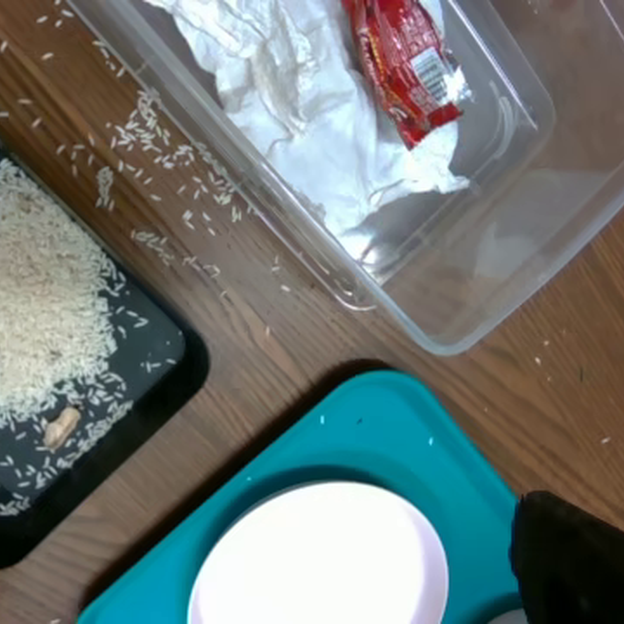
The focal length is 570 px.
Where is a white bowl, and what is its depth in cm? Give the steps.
Pixel: (326, 557)
Endpoints: (212, 552), (442, 552)
Size in pixels = 442 − 212 = 230 px
True size ≈ 16.5 cm
Distance = focal length × true size ÷ size in pixels = 570 × 16.5 ÷ 230 = 40.9 cm
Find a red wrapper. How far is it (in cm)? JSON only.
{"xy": [408, 63], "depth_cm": 32.1}
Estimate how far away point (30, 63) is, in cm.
30.4
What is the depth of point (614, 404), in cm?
43.0
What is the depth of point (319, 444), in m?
0.381
